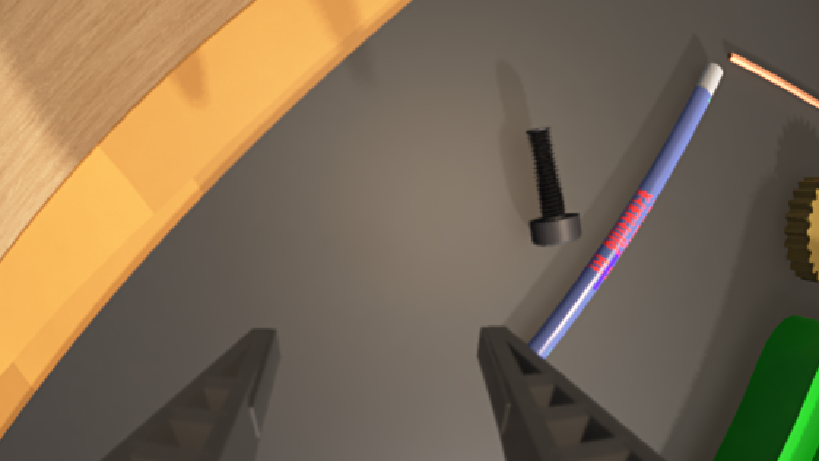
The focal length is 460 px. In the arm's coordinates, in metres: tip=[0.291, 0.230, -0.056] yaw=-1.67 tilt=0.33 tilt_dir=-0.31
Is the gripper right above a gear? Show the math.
Gear: pixel (816, 229)
Where the gripper would land: (369, 307)
Gap right in the picture: about 0.187 m
Gap up in the picture: about 0.017 m
Picture right, in the arm's axes = (cos(yaw), sin(yaw)) = (cos(-1.67), sin(-1.67)) = (-0.099, -0.995)
Picture up, in the arm's axes = (-sin(yaw), cos(yaw)) = (0.995, -0.099)
Move = gap right * picture right + gap up * picture up = 0.187 * (-0.099, -0.995) + 0.017 * (0.995, -0.099) = (-0.002, -0.188) m
Target = tip + move = (0.291, 0.230) + (-0.002, -0.188) = (0.289, 0.042) m
Distance to move = sqrt((-0.002)^2 + (-0.188)^2) = 0.188 m
Lined up (within 0.02 m)? 0.188 >= 0.02, so no
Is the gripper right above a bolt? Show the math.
Bolt: pixel (552, 207)
Where the gripper would land: (369, 307)
Gap right in the picture: about 0.051 m
Gap up in the picture: about 0.028 m
Picture right, in the arm's axes = (cos(yaw), sin(yaw)) = (cos(-1.67), sin(-1.67)) = (-0.099, -0.995)
Picture up, in the arm's axes = (-sin(yaw), cos(yaw)) = (0.995, -0.099)
Move = gap right * picture right + gap up * picture up = 0.051 * (-0.099, -0.995) + 0.028 * (0.995, -0.099) = (0.023, -0.054) m
Target = tip + move = (0.291, 0.230) + (0.023, -0.054) = (0.314, 0.176) m
Distance to move = sqrt(0.023^2 + (-0.054)^2) = 0.059 m
Lined up (within 0.02 m)? 0.059 >= 0.02, so no
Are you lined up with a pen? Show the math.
Pen: pixel (628, 216)
Where the gripper would land: (369, 307)
Gap right in the picture: about 0.082 m
Gap up in the picture: about 0.025 m
Picture right, in the arm's axes = (cos(yaw), sin(yaw)) = (cos(-1.67), sin(-1.67)) = (-0.099, -0.995)
Picture up, in the arm's axes = (-sin(yaw), cos(yaw)) = (0.995, -0.099)
Move = gap right * picture right + gap up * picture up = 0.082 * (-0.099, -0.995) + 0.025 * (0.995, -0.099) = (0.017, -0.084) m
Target = tip + move = (0.291, 0.230) + (0.017, -0.084) = (0.308, 0.146) m
Distance to move = sqrt(0.017^2 + (-0.084)^2) = 0.086 m
Lined up (within 0.02 m)? 0.086 >= 0.02, so no
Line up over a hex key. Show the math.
Hex key: pixel (791, 88)
Where the gripper would land: (369, 307)
Gap right in the picture: about 0.186 m
Gap up in the picture: about 0.079 m
Picture right, in the arm's axes = (cos(yaw), sin(yaw)) = (cos(-1.67), sin(-1.67)) = (-0.099, -0.995)
Picture up, in the arm's axes = (-sin(yaw), cos(yaw)) = (0.995, -0.099)
Move = gap right * picture right + gap up * picture up = 0.186 * (-0.099, -0.995) + 0.079 * (0.995, -0.099) = (0.060, -0.193) m
Target = tip + move = (0.291, 0.230) + (0.060, -0.193) = (0.351, 0.037) m
Distance to move = sqrt(0.060^2 + (-0.193)^2) = 0.202 m
Lined up before the move (within 0.02 m)? 0.202 >= 0.02, so no
